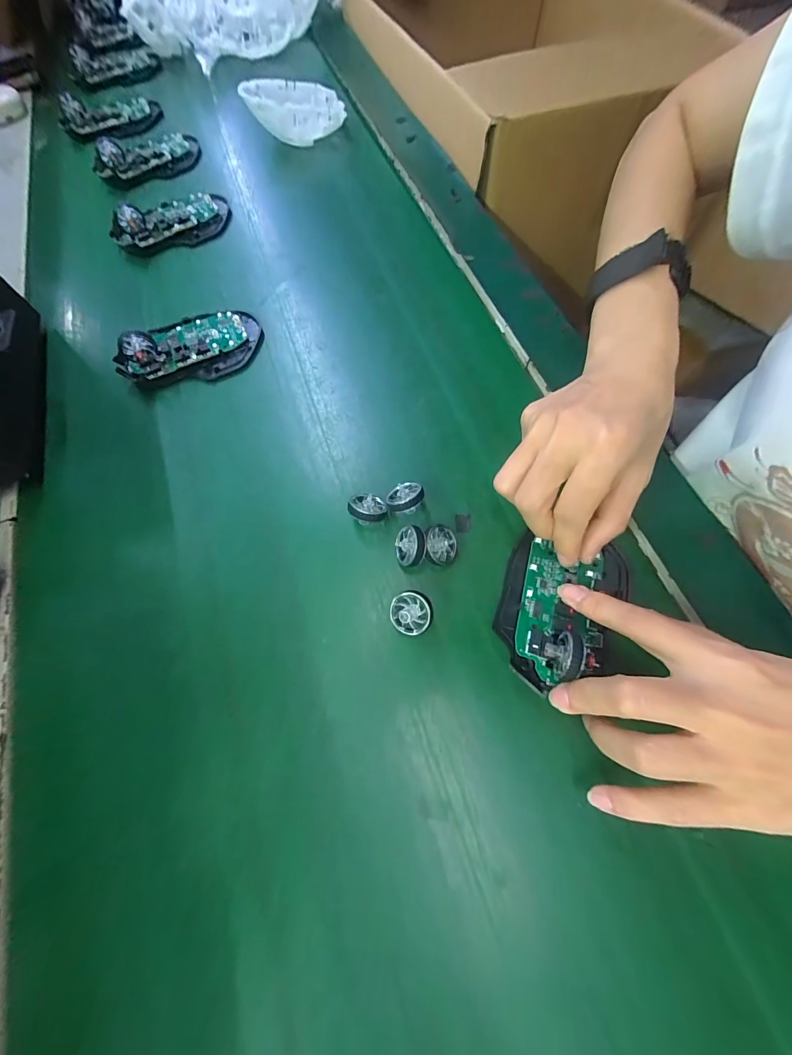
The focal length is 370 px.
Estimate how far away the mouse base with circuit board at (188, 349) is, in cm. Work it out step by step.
Opposite edges: (114, 365), (263, 337)
Real size ≈ 12.9 cm
Apparent size = sqrt((263 - 114)^2 + (365 - 337)^2) = 152 px
Depth = focal length * real size / apparent size = 370 * 12.9 / 152 = 31.4 cm
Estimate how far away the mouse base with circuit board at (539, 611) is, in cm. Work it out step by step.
Opposite edges: (541, 539), (542, 695)
Real size ≈ 9.4 cm
Apparent size = sqrt((542 - 541)^2 + (695 - 539)^2) = 156 px
Depth = focal length * real size / apparent size = 370 * 9.4 / 156 = 22.3 cm
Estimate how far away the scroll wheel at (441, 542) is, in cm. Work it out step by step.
Opposite edges: (441, 524), (441, 566)
Real size ≈ 2.8 cm
Apparent size = 566 - 524 = 42 px
Depth = focal length * real size / apparent size = 370 * 2.8 / 42 = 24.7 cm
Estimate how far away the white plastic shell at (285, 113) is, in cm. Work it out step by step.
Opposite edges: (238, 94), (345, 108)
Real size ≈ 12.6 cm
Apparent size = sqrt((345 - 238)^2 + (108 - 94)^2) = 108 px
Depth = focal length * real size / apparent size = 370 * 12.6 / 108 = 43.2 cm
